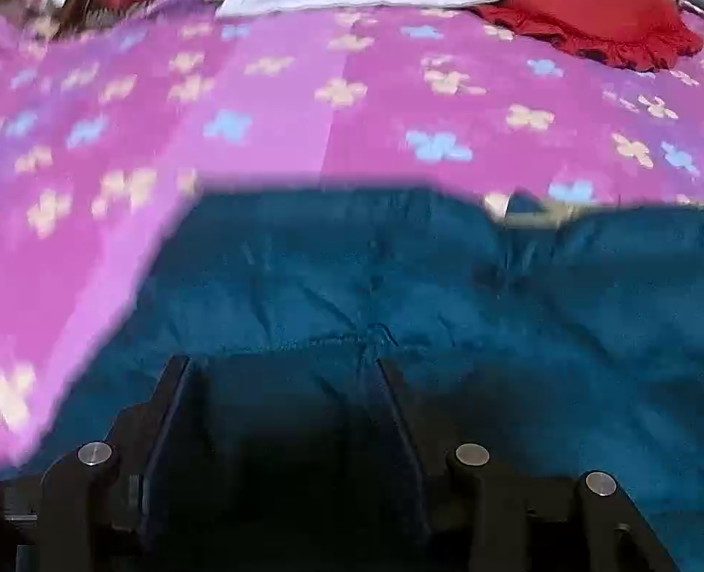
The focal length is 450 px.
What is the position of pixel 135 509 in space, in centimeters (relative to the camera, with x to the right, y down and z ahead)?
(-3.3, 3.7, 6.0)

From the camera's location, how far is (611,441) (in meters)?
0.118

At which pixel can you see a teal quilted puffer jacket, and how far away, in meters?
(541, 296), 0.152 meters

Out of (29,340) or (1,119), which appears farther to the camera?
(1,119)

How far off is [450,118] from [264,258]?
0.676ft

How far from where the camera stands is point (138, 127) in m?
0.304

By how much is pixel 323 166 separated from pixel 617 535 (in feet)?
0.814

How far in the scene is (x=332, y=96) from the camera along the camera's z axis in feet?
1.057

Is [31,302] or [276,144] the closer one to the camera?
[31,302]

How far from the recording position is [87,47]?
439 mm

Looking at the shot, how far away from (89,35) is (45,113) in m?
0.236

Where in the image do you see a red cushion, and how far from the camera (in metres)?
[593,11], 0.405 metres

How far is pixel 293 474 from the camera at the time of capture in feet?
0.389

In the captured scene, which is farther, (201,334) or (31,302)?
(31,302)

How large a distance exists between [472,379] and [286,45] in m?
0.376

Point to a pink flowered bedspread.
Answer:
[65, 135]

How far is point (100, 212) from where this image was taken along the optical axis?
0.805 ft

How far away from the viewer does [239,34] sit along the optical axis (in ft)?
1.363

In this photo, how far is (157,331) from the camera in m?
0.150

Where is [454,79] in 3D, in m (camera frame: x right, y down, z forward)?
(0.090, -0.169, 0.343)
